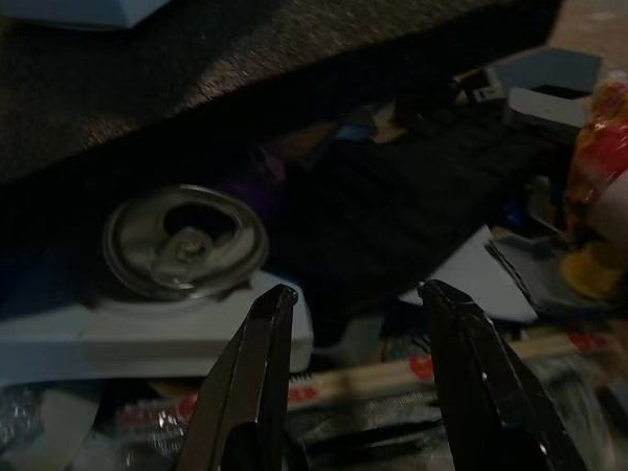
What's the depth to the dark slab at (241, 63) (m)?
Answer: roughly 0.108 m
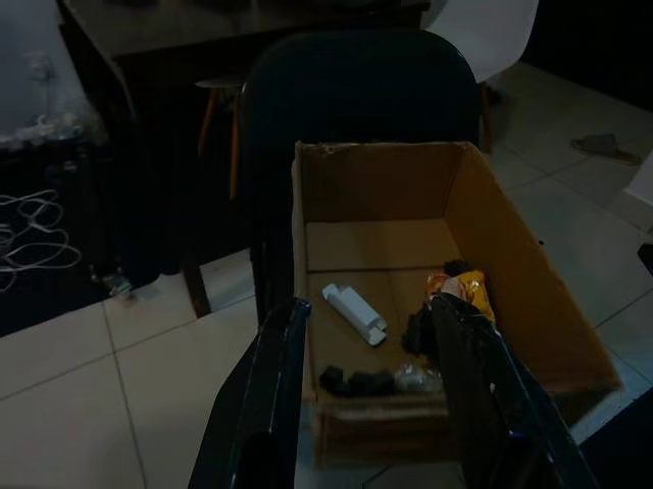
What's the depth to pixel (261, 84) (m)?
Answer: roughly 0.641 m
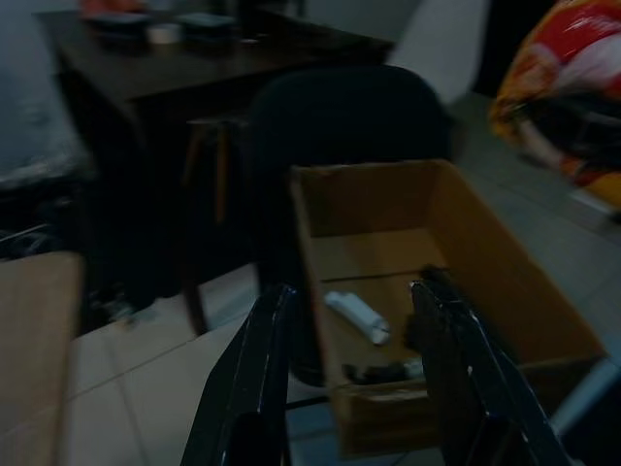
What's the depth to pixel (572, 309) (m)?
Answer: roughly 0.469 m
